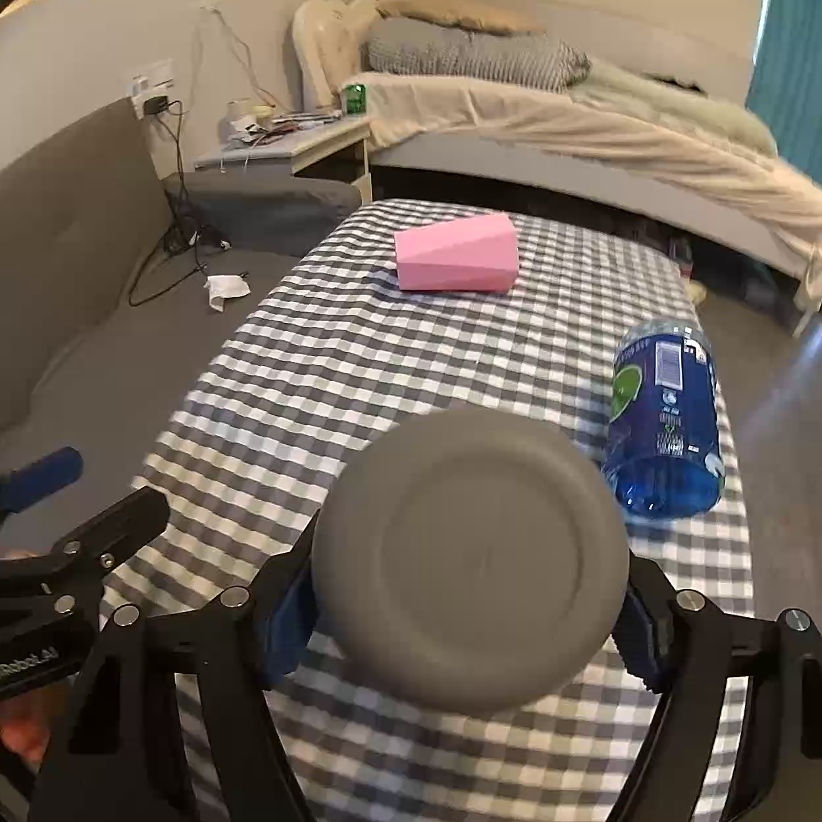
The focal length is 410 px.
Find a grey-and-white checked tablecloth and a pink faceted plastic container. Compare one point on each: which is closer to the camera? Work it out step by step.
Grey-and-white checked tablecloth: pixel (359, 376), depth ≈ 26.7 cm
Pink faceted plastic container: pixel (457, 258), depth ≈ 30.1 cm
Comparison: 26.7 < 30.1
Closer: grey-and-white checked tablecloth
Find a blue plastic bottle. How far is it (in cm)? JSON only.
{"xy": [665, 422], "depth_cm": 17.9}
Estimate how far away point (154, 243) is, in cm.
69.3
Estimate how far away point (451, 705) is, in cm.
6.5
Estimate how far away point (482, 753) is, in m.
0.132
